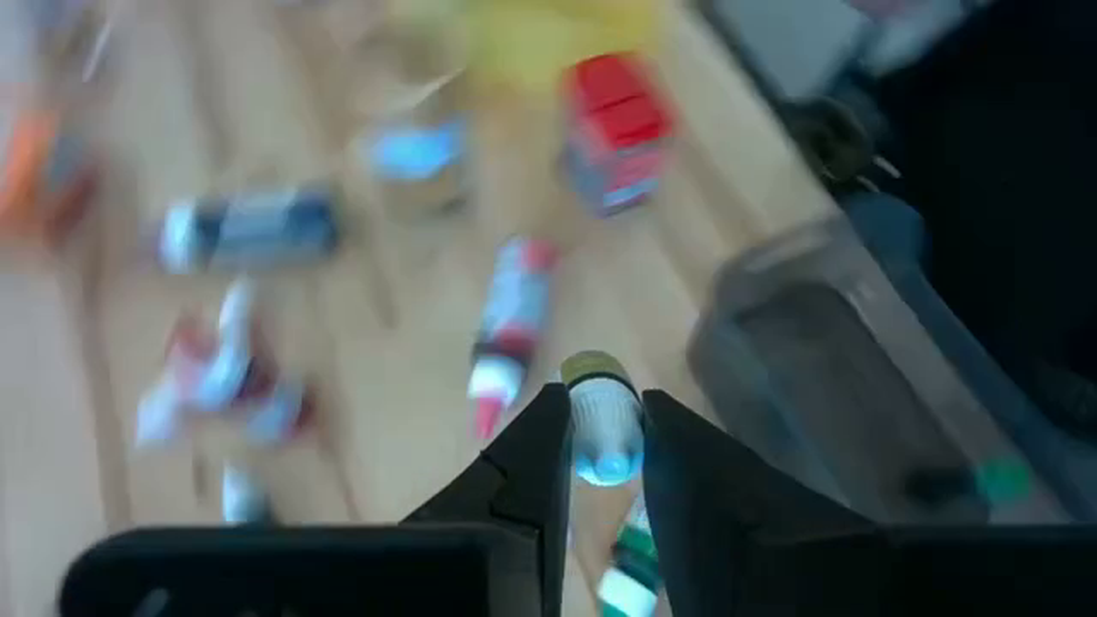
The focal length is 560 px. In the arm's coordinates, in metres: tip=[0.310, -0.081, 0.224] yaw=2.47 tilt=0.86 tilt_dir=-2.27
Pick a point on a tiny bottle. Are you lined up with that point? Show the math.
Tiny bottle: pixel (602, 417)
Spot straight below the gripper: (604, 410)
Gap right in the picture ≈ -0.001 m
Gap up in the picture ≈ -0.002 m
Picture right, in the arm's axes = (cos(yaw), sin(yaw)) = (cos(2.47), sin(2.47)) = (-0.783, 0.622)
Picture up, in the arm's axes = (-sin(yaw), cos(yaw)) = (-0.622, -0.783)
Move = gap right × picture right + gap up × picture up = -0.001 × (-0.783, 0.622) + (-0.002) × (-0.622, -0.783) = (0.002, 0.001) m
New position = tip + move = (0.310, -0.081) + (0.002, 0.001) = (0.312, -0.080) m
Distance to move = √(0.002² + 0.001²) = 0.002 m
Lined up (within 0.02 m)? 0.002 < 0.02, so yes
